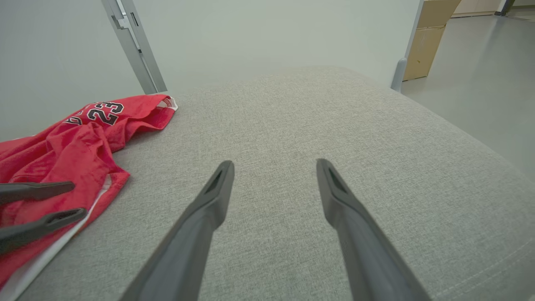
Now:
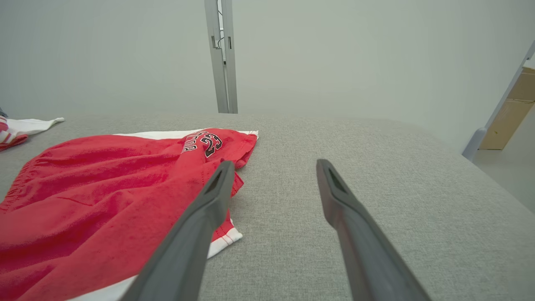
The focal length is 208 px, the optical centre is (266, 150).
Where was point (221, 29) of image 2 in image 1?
[120, 5]
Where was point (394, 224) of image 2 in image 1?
[309, 148]
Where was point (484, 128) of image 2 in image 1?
[404, 58]
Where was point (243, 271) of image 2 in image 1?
[167, 226]
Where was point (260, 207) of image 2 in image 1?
[181, 167]
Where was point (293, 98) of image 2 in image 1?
[223, 66]
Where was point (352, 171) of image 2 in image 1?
[272, 114]
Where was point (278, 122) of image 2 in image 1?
[201, 89]
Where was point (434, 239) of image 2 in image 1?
[345, 151]
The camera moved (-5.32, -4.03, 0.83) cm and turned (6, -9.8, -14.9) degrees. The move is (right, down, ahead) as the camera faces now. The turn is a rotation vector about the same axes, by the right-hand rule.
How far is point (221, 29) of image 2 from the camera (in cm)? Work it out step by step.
Same point in image 1: (120, 5)
Lens distortion: too large to triangulate
Depth ≈ 64.7 cm
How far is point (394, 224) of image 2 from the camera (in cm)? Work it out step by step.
Same point in image 1: (309, 148)
Lens distortion: small
Without the rotation = (309, 148) rotated by (-6, 9.8, 14.9) degrees = (344, 187)
Shift in x = 344 - 394 = -50 px
Pixels from centre = 344 - 266 = 78 px
Depth = (focal length · move right - pixels from centre · move ahead) / shift = (208 · (-5.32) - 78 · 0.83) / (-50) = (-1106.56 - 64.74) / (-50) = -1171.3 / (-50) = 23.4 cm
